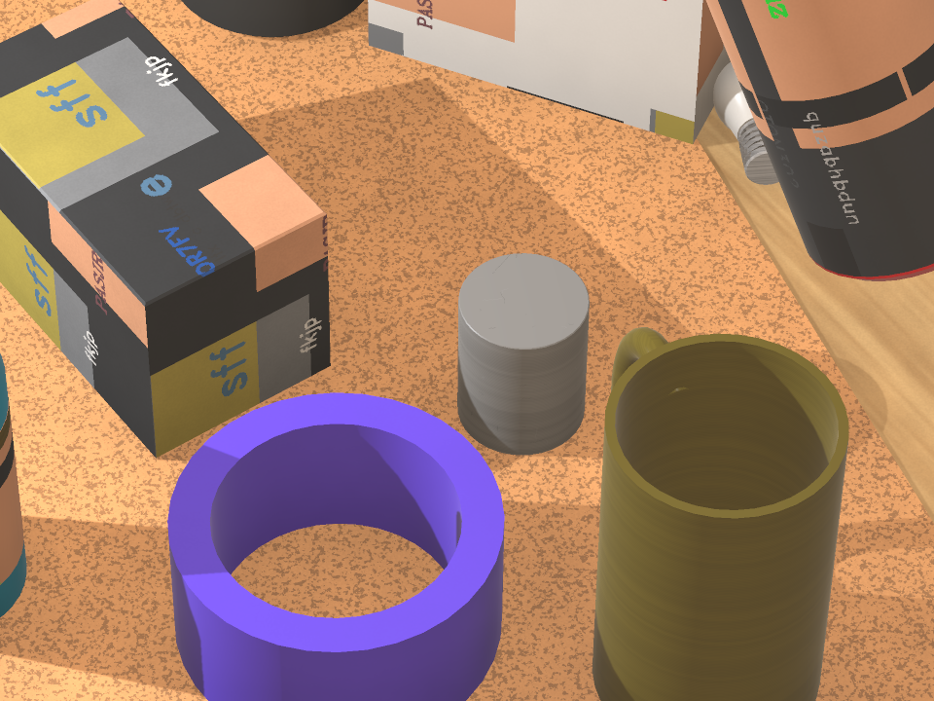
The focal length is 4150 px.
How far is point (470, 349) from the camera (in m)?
1.304
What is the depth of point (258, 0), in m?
1.440
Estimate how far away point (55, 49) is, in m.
1.348
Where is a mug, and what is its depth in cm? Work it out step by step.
Location: (705, 567)
Opposite edges: (601, 512), (838, 524)
Span in pixels = sqrt((838 - 601)^2 + (524 - 512)^2) = 237 px
True span ≈ 6.9 cm
Distance = focal length * true span / span in pixels = 4150 * 6.9 / 237 = 120.8 cm
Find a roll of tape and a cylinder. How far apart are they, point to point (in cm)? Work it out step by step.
Roll of tape: pixel (328, 484), depth ≈ 129.5 cm
Cylinder: pixel (522, 353), depth ≈ 129.3 cm
Difference in the image plane ≈ 7.3 cm
Depth difference = 129.5 - 129.3 = 0.2 cm
Distance = sqrt(difference in the image plane^2 + depth difference^2) = sqrt(7.3^2 + 0.2^2) = 7.3 cm
